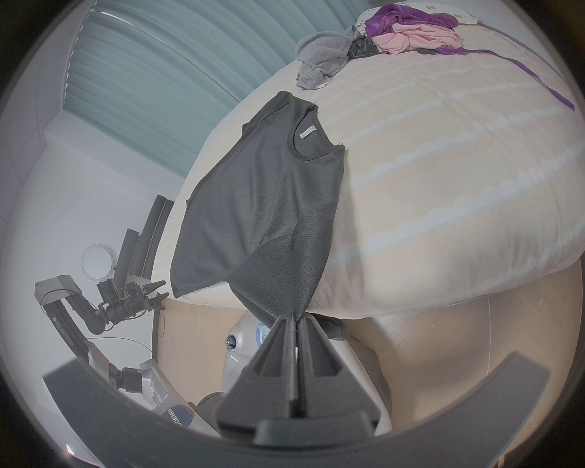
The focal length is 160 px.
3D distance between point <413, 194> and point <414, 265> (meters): 0.066
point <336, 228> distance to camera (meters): 0.165
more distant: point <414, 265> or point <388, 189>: point <388, 189>
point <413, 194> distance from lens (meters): 0.125
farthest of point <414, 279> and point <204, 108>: point <204, 108>
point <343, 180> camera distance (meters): 0.181
